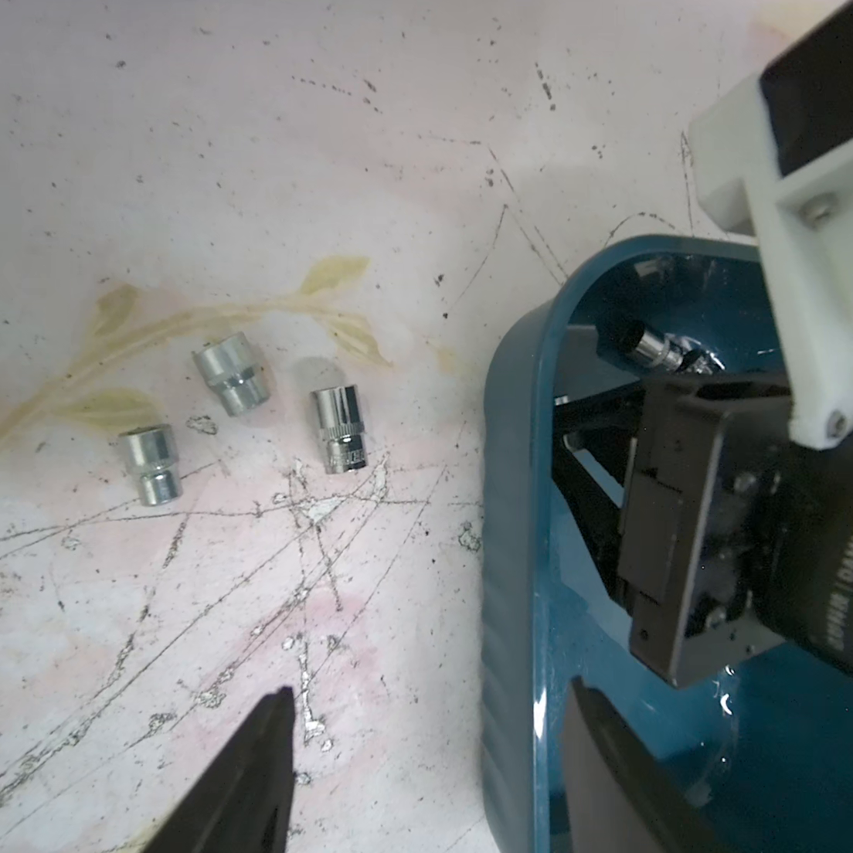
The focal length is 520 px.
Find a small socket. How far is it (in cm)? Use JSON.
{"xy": [151, 454], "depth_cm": 16.6}
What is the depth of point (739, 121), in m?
0.13
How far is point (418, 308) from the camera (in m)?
0.21
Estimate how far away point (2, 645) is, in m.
0.16
